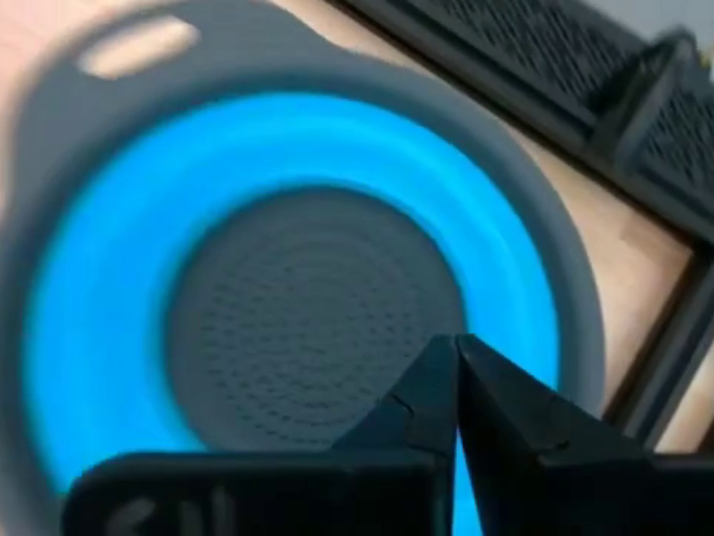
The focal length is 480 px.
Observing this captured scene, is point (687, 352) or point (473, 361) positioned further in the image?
point (687, 352)

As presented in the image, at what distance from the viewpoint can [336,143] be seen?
22.7 cm

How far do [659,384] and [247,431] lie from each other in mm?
197

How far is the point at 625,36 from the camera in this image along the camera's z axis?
0.743 ft

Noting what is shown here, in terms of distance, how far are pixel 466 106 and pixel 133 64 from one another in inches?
6.27

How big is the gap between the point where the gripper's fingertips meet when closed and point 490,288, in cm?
12.5

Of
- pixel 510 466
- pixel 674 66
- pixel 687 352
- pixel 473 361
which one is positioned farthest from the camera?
pixel 687 352

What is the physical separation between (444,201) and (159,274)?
0.136 m

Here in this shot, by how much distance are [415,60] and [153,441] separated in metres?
0.216

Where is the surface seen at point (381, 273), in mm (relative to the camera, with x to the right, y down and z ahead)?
(12, 3, 226)

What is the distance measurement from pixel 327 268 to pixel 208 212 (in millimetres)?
61

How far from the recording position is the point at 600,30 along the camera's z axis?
22.7 cm

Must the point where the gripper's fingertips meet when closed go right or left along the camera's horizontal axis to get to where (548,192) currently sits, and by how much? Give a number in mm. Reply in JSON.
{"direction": "right", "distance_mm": 71}

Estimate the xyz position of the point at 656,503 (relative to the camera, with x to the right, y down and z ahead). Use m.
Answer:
(0.022, 0.017, 0.032)

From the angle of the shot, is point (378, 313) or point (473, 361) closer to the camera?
point (473, 361)

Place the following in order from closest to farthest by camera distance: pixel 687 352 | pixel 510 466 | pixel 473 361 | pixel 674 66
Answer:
pixel 510 466 < pixel 473 361 < pixel 674 66 < pixel 687 352

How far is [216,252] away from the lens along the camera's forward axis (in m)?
0.229

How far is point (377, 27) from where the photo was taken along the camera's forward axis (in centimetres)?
23.8

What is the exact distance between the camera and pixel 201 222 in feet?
0.756

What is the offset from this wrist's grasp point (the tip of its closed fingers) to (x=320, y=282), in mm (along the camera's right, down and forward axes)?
(-38, -13, 118)

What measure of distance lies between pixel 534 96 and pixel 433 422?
0.678ft

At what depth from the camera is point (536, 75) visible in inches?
8.82

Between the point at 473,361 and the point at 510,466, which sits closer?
the point at 510,466

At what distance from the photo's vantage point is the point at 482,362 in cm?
8.5

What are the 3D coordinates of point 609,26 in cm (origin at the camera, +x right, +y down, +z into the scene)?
(12.7, -12.2, 22.8)

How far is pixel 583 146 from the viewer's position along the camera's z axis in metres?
0.223

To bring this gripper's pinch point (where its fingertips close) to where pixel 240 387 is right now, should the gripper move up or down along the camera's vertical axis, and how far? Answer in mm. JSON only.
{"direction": "down", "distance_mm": 35}
